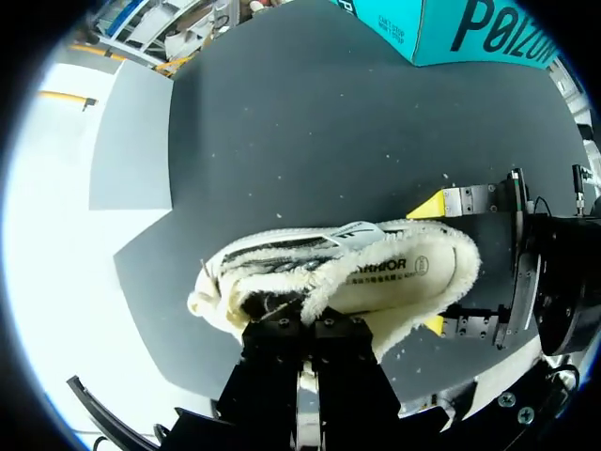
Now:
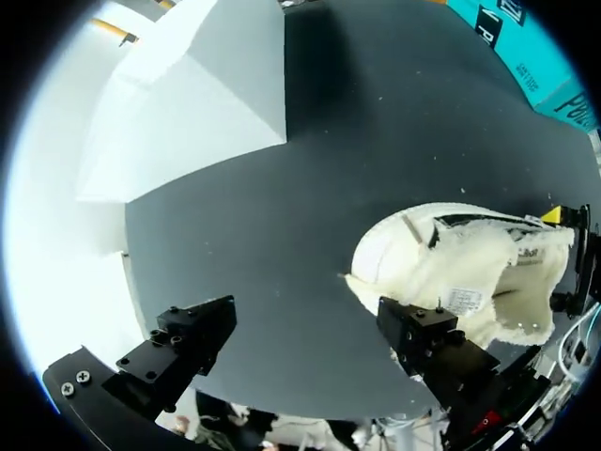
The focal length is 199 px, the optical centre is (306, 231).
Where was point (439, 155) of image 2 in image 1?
[257, 185]
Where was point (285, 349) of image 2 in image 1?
[201, 349]
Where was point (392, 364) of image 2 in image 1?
hidden
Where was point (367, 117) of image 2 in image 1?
[203, 172]
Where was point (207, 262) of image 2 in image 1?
[152, 291]
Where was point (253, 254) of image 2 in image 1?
[167, 284]
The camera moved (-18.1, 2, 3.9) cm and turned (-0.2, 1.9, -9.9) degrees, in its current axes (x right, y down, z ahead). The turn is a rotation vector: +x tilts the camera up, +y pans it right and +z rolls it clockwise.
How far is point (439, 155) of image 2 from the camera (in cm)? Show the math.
Match in image 1: (257, 185)
Lens distortion: too large to triangulate
Estimated depth: about 15.6 cm
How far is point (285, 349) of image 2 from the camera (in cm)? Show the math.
Match in image 1: (201, 349)
Lens distortion: too large to triangulate
Estimated depth: about 20.0 cm
